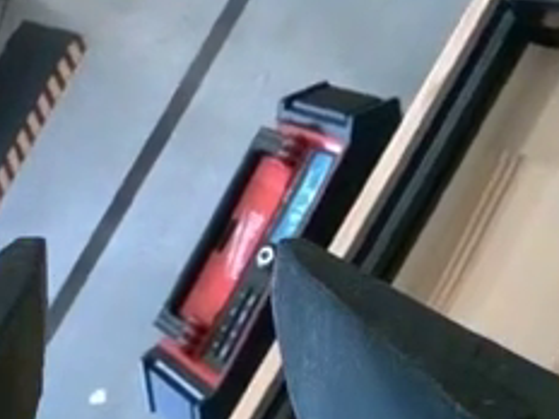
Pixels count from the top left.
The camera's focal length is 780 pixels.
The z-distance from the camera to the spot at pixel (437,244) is 0.43m.
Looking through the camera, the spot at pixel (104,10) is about 2.47m away.
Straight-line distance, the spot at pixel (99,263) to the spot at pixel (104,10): 0.93m.
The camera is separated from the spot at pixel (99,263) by 1.99m.
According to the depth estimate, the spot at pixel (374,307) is 0.09m from the camera.
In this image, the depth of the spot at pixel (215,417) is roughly 1.08m.
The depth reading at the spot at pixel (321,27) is 1.83m.
